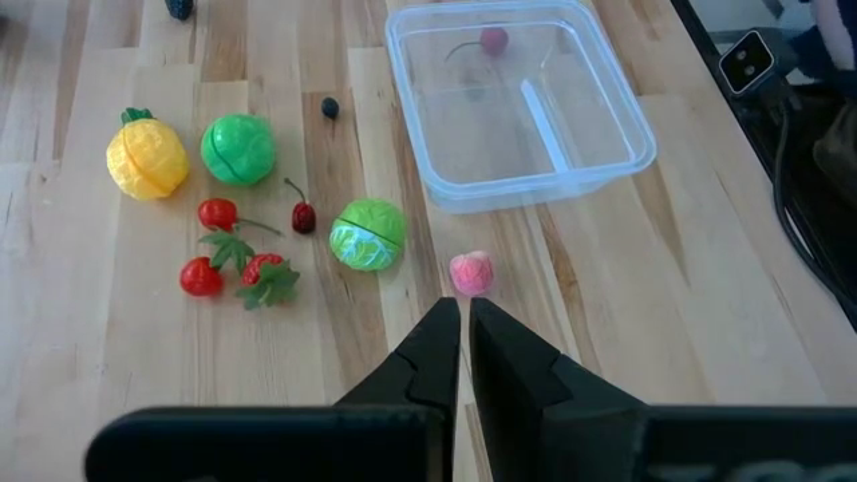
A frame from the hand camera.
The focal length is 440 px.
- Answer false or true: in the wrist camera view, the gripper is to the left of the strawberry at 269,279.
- False
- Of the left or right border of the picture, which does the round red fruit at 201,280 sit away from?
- Right
